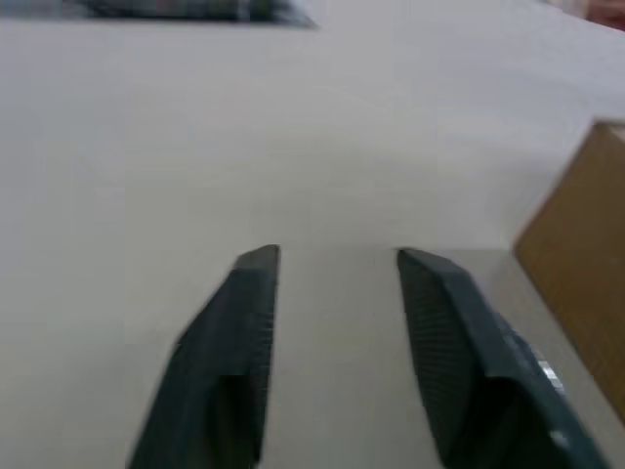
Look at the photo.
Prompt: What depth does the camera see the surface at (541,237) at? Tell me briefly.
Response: It's about 14.1 cm away.

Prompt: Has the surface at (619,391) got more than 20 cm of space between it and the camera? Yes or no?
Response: No

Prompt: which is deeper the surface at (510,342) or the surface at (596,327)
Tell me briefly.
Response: That would be the surface at (596,327).

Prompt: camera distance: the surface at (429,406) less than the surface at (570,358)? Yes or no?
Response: Yes

